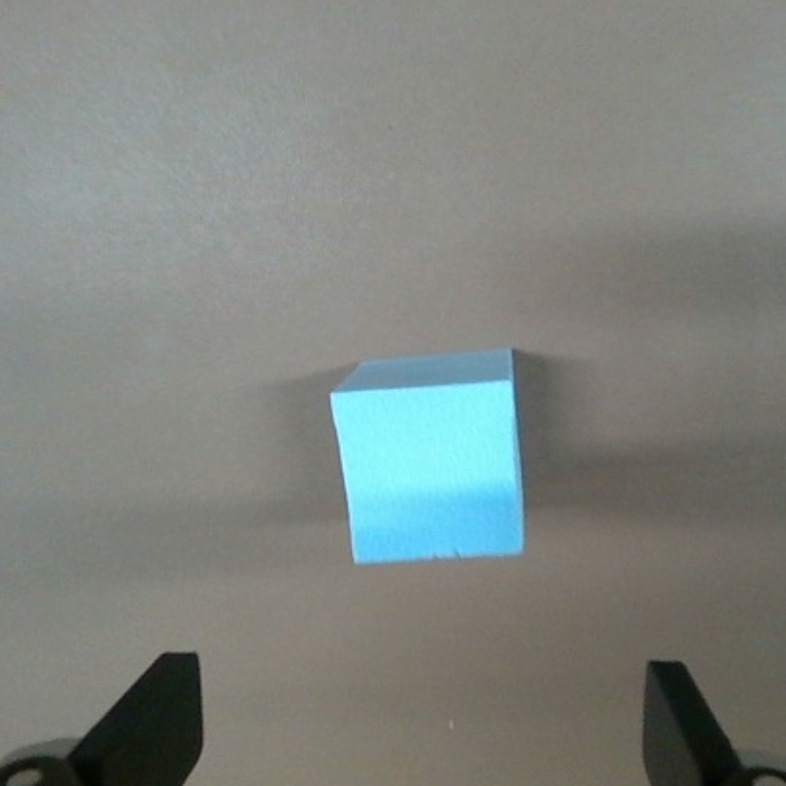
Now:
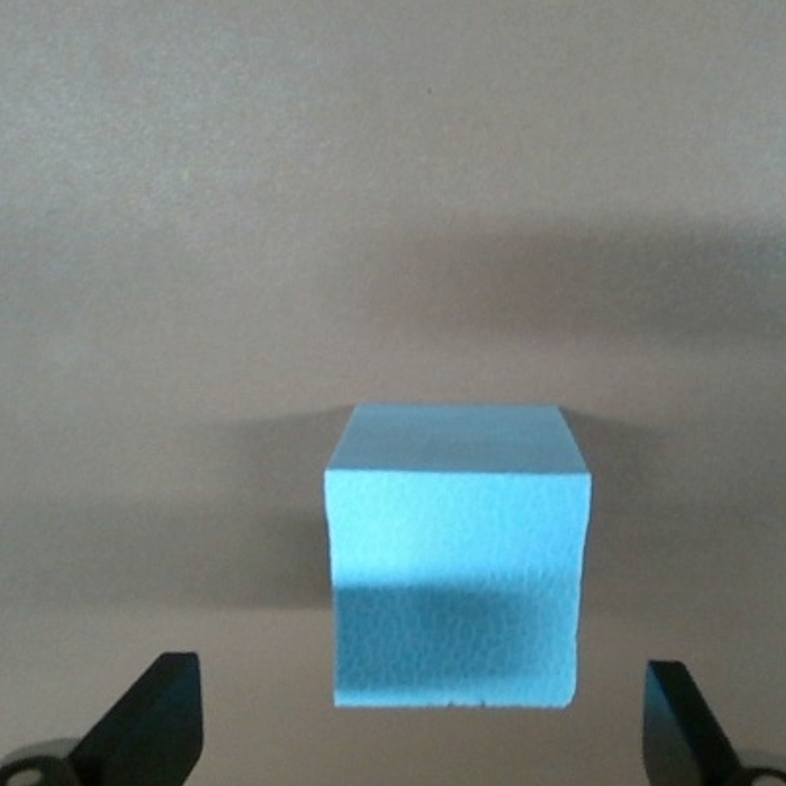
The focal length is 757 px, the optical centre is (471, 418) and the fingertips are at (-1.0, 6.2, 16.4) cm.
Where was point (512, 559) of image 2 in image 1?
[465, 449]
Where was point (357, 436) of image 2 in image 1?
[358, 376]
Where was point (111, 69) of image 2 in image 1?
[170, 139]
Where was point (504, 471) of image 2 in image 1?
[451, 383]
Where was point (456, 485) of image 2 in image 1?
[419, 396]
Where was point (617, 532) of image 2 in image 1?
[588, 452]
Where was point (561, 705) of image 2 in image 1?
[513, 552]
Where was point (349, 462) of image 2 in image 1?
[348, 387]
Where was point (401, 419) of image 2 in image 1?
[392, 365]
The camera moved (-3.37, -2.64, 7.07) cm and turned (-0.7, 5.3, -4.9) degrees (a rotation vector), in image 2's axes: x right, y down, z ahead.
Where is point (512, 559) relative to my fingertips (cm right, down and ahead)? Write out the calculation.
Same point in image 1: (465, 449)
Lens distortion: small
Without the rotation = (465, 449) rotated by (0.7, -5.3, 4.9) degrees = (393, 436)
Parallax in y = 436 - 559 = -123 px
Pixels from centre = 436 - 418 = 18 px
Depth = (focal length × move down - pixels from centre × move ahead) / parallax = (757 × (-2.64) - 18 × 7.07) / (-123) = (-1998.48 - 127.26) / (-123) = -2125.74 / (-123) = 17.3 cm
Right of the camera = (x - centre x) × depth / focal length = (512 - 471) × 17.3 / 757 = 0.9 cm
Down from the camera = (y - centre y) × depth / focal length = (559 - 418) × 17.3 / 757 = 3.2 cm
Offset = (right, down, depth) - fingertips = (0.9, 3.2, 17.3) - (-1.0, 6.2, 16.4) = (1.9, -3.0, 0.9) cm
Between the fingers? no
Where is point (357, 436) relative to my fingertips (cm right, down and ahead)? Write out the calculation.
Same point in image 1: (358, 376)
Lens distortion: small
Without the rotation = (358, 376) rotated by (0.7, -5.3, 4.9) degrees = (290, 353)
Parallax in y = 353 - 436 = -83 px
Pixels from centre = 353 - 418 = -65 px
Depth = (focal length × move down - pixels from centre × move ahead) / parallax = (757 × (-2.64) - (-65) × 7.07) / (-83) = (-1998.48 - (-459.55)) / (-83) = -1538.93 / (-83) = 18.5 cm
Right of the camera = (x - centre x) × depth / focal length = (357 - 471) × 18.5 / 757 = -2.8 cm
Down from the camera = (y - centre y) × depth / focal length = (436 - 418) × 18.5 / 757 = 0.4 cm
Offset = (right, down, depth) - fingertips = (-2.8, 0.4, 18.5) - (-1.0, 6.2, 16.4) = (-1.8, -5.8, 2.1) cm
Between the fingers? no
